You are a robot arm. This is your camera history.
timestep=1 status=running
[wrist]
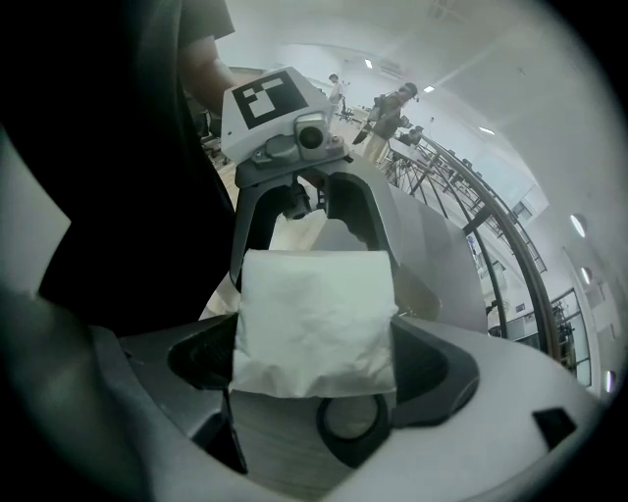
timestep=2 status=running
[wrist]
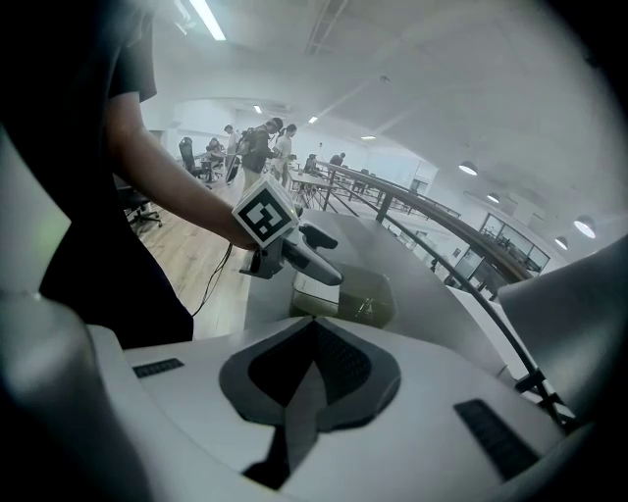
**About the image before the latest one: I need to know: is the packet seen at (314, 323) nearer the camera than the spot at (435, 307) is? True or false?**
true

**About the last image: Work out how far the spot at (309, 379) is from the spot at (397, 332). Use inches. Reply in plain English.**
The segment joining the spot at (309, 379) and the spot at (397, 332) has a length of 10.1 in.

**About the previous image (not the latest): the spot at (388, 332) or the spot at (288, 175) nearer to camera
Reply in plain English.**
When the spot at (388, 332) and the spot at (288, 175) are compared by distance to the camera, the closer is the spot at (388, 332).

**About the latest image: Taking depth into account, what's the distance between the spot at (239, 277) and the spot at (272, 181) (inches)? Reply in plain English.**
The distance of the spot at (239, 277) from the spot at (272, 181) is about 52.9 in.

